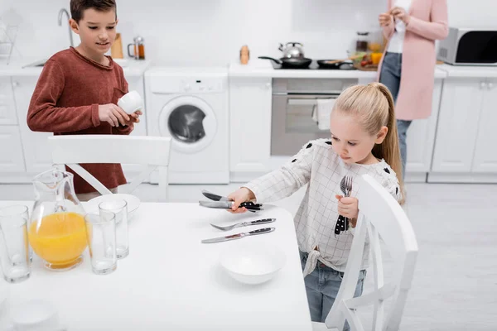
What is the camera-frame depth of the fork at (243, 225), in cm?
121.0
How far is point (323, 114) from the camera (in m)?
3.162
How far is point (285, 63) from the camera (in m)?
3.225
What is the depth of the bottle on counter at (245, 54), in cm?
345.7
